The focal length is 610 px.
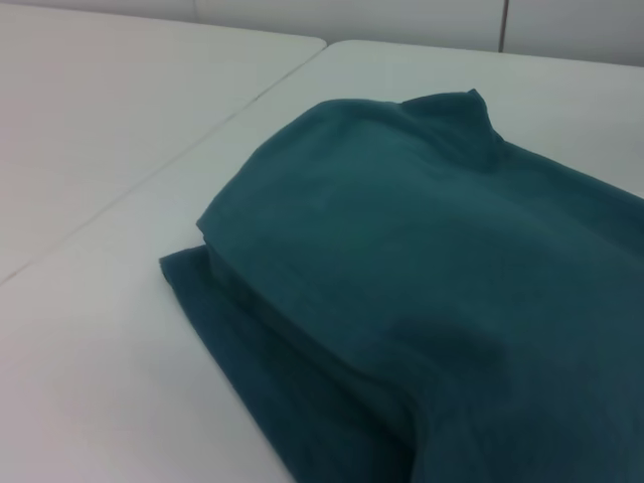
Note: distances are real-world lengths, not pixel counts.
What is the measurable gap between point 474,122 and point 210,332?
0.718 ft

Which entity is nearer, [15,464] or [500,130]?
[15,464]

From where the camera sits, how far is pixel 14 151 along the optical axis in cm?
51.8

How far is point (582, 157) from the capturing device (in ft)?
1.480

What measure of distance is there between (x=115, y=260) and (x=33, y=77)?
1.244 ft

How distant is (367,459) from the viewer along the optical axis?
0.815 feet

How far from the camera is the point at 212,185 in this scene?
0.451 m

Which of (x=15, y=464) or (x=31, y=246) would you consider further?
(x=31, y=246)

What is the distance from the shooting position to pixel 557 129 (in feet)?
1.606

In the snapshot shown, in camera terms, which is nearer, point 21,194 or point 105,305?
point 105,305

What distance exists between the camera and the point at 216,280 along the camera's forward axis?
1.097 feet

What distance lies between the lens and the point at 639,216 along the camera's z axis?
36.0cm

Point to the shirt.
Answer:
(423, 273)

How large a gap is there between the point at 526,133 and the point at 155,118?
0.321 meters

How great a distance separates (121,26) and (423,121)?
1.840 feet

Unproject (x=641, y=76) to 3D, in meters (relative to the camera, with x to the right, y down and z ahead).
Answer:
(0.296, -0.154, 0.562)

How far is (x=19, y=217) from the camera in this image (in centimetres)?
43.0

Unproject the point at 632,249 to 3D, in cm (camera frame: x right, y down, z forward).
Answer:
(17.5, 0.2, 34.3)
